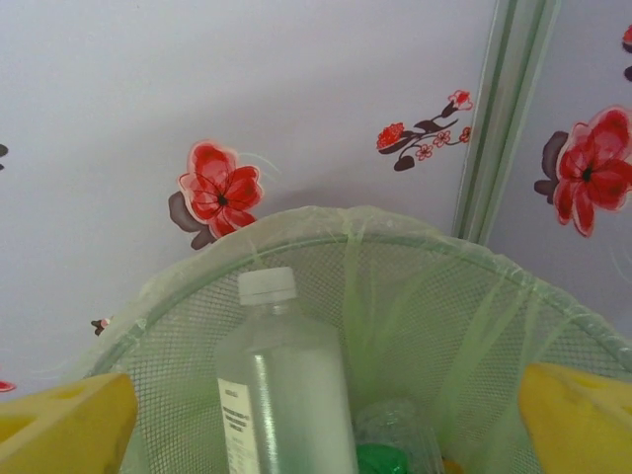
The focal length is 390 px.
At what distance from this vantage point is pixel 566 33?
0.30 metres

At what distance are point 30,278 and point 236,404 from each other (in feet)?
0.89

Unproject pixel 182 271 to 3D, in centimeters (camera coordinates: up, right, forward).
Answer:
(-1.8, -7.3, 20.5)

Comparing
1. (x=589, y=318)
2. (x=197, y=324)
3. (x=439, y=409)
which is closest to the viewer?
(x=589, y=318)

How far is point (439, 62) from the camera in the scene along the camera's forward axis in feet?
1.10

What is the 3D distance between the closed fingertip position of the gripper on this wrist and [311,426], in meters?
0.11

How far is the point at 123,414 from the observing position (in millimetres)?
89

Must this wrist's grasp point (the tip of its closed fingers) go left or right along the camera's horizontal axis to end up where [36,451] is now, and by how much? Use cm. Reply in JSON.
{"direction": "left", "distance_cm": 4.9}

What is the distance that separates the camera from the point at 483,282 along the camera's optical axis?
0.20 m

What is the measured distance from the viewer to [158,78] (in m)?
0.27

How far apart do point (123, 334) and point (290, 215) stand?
106mm

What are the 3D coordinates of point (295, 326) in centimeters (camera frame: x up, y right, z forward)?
(-4.5, -1.2, 19.5)

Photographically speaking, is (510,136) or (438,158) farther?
(438,158)

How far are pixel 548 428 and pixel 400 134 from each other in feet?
1.07

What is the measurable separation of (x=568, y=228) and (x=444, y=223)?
14.9 centimetres

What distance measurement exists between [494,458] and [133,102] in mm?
355

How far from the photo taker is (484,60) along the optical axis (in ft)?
1.15

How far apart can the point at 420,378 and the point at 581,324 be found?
0.15 metres

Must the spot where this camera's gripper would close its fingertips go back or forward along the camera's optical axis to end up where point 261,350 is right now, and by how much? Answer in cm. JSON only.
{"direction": "forward", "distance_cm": 9.2}

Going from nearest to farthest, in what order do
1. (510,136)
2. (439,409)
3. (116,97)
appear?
(116,97), (439,409), (510,136)

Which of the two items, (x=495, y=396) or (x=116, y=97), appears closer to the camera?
(x=495, y=396)

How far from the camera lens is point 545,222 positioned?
0.39m

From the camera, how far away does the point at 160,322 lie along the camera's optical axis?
7.84 inches

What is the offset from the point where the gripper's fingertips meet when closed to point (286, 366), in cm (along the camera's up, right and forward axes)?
(-2.5, -1.7, 8.9)

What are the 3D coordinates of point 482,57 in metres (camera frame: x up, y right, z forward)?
(0.164, 0.149, 0.348)

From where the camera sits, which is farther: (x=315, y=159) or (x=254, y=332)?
(x=315, y=159)

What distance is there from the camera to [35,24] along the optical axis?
0.23 m
